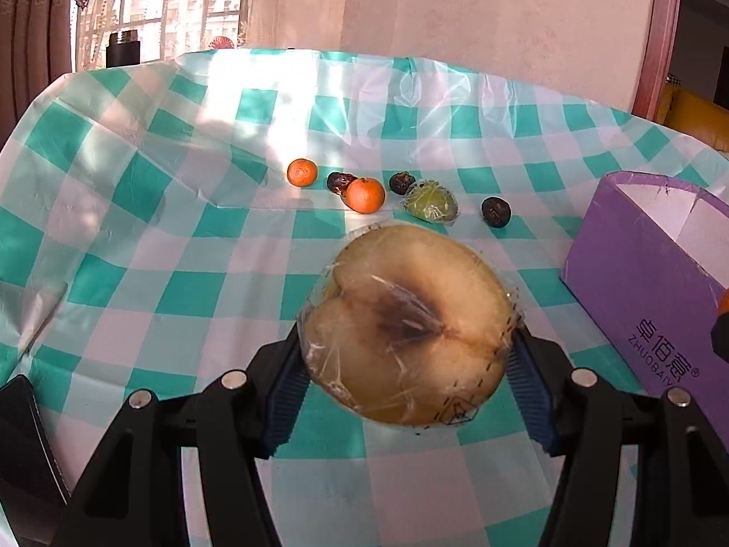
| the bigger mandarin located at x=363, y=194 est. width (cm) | 5 |
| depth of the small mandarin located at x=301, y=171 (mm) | 422 |
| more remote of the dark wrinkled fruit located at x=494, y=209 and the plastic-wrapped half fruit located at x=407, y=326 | dark wrinkled fruit |
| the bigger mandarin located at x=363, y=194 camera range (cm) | 38 |
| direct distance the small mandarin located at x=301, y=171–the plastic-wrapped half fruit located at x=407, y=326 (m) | 0.37 |
